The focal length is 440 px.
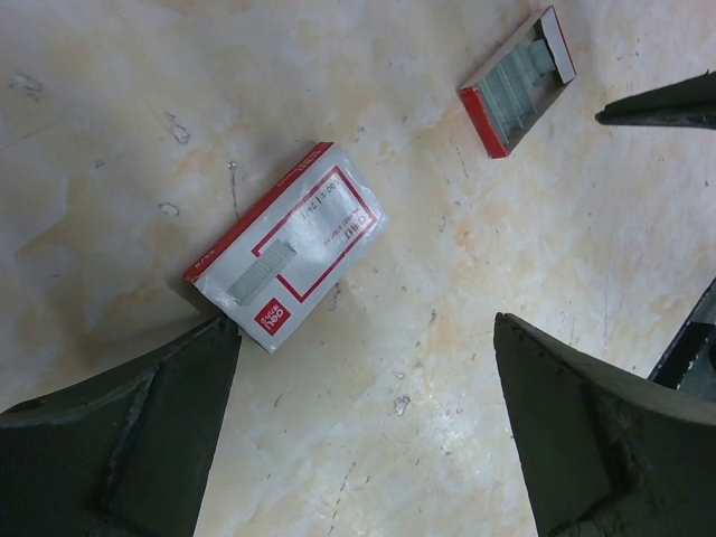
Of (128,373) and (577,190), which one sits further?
(577,190)

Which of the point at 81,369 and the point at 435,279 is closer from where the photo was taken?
the point at 81,369

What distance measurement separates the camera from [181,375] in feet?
0.344

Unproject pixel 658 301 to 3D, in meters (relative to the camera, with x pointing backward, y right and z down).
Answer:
(-0.322, 0.220, 0.024)

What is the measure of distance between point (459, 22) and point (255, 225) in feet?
0.427

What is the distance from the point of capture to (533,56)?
0.692 ft

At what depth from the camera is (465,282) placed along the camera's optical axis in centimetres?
21.3

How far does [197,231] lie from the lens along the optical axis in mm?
144

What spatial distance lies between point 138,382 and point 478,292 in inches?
6.54

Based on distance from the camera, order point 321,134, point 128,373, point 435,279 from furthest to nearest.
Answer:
point 435,279 → point 321,134 → point 128,373

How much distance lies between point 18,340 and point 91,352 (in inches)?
0.72

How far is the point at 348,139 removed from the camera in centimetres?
16.9

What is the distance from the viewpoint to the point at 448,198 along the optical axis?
0.200m

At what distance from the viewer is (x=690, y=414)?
0.216 feet

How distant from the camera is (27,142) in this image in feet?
0.385

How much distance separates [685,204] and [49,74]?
388mm

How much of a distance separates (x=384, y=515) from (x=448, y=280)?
11.4 cm

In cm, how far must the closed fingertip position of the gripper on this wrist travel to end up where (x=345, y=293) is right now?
3.0

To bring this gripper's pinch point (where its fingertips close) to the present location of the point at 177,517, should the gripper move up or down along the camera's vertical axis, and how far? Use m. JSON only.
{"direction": "down", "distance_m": 0.040}

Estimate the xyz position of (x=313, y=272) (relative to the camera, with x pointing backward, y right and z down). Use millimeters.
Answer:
(-156, -18, 1)

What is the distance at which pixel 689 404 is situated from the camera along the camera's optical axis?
0.074 metres

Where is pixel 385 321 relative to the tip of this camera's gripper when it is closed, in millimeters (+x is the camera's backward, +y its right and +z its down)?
(-40, 9, 4)

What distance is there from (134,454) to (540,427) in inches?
3.61

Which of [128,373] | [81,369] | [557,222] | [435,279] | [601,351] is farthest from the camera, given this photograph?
[601,351]

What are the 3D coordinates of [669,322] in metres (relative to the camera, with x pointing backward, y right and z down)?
(-0.337, 0.239, 0.042)

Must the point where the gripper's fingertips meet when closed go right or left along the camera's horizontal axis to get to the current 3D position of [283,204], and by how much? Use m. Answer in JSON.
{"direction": "left", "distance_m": 0.028}
